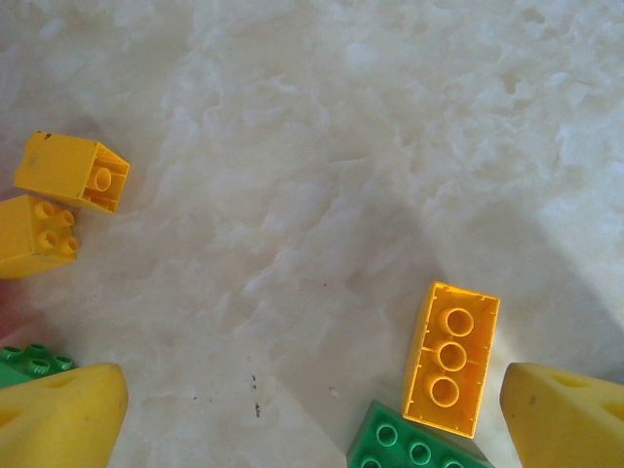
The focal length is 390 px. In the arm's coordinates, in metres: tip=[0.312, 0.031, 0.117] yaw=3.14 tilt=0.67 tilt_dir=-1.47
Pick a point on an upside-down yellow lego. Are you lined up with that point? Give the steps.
Upside-down yellow lego: pixel (452, 359)
Spot straight below the gripper: (330, 351)
Error right in the picture ≈ 0.058 m
Error up in the picture ≈ -0.002 m
Picture right, in the arm's axes = (cos(yaw), sin(yaw)) = (cos(3.14), sin(3.14)) = (-1.000, 0.002)
Picture up, in the arm's axes = (-sin(yaw), cos(yaw)) = (-0.002, -1.000)
Move = error right × picture right + error up × picture up = 0.058 × (-1.000, 0.002) + (-0.002) × (-0.002, -1.000) = (-0.058, 0.002) m
New position = tip + move = (0.312, 0.031) + (-0.058, 0.002) = (0.254, 0.033) m
Length of the move = √((-0.058)² + 0.002²) = 0.058 m
Lined up (within 0.02 m)? 0.058 ≥ 0.02, so no
